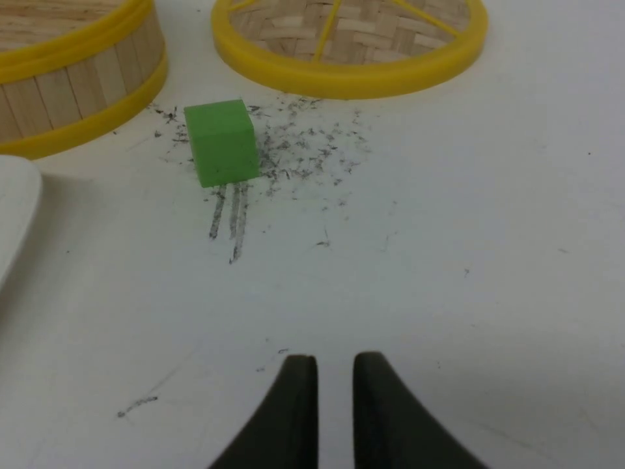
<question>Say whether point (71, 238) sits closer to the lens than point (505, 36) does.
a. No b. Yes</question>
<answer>b. Yes</answer>
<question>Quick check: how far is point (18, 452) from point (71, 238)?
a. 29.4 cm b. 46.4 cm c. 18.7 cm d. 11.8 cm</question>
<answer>d. 11.8 cm</answer>
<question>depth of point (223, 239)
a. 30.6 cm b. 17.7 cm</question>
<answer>a. 30.6 cm</answer>
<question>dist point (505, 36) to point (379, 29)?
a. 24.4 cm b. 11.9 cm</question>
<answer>b. 11.9 cm</answer>
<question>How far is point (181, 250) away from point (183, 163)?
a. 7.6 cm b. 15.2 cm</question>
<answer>a. 7.6 cm</answer>
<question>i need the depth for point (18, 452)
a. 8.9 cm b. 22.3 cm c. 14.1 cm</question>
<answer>b. 22.3 cm</answer>
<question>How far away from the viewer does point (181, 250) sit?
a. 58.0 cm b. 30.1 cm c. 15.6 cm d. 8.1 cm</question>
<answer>b. 30.1 cm</answer>
